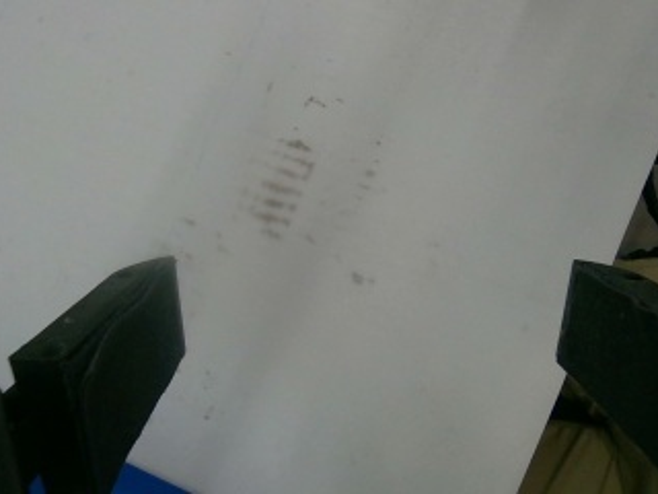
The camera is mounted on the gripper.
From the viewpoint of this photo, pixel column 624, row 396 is 0.077 m away.
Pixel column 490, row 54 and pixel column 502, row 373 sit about 0.229 m from each other.
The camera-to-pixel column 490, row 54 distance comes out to 0.323 m.
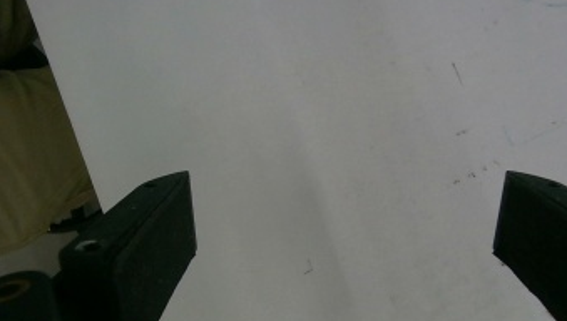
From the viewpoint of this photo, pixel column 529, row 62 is 0.230 m away.
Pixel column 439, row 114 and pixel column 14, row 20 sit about 0.473 m from each other.
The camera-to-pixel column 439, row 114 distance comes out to 0.227 m.
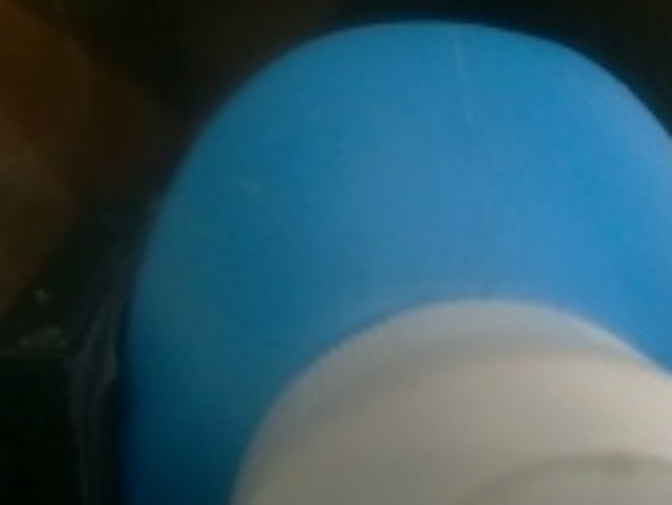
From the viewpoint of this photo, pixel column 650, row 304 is 0.080 m away.
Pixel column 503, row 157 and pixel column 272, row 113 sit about 0.022 m from each other.
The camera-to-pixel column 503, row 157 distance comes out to 0.080 m.
